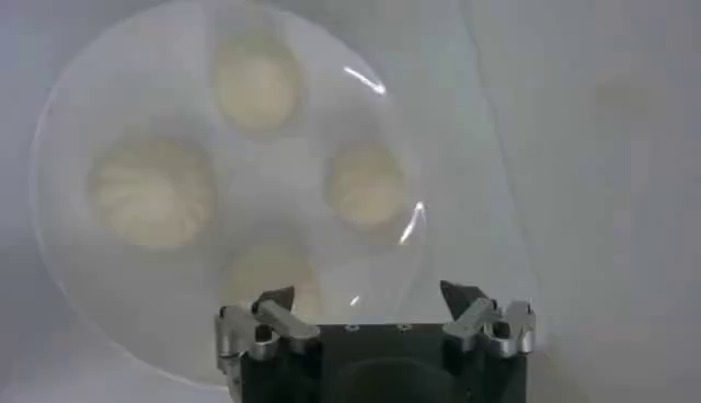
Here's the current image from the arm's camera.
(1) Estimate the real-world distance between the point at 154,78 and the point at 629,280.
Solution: Roughly 49.2 centimetres.
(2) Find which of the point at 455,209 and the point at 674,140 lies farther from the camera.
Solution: The point at 455,209.
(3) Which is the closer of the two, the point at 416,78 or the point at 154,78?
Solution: The point at 154,78.
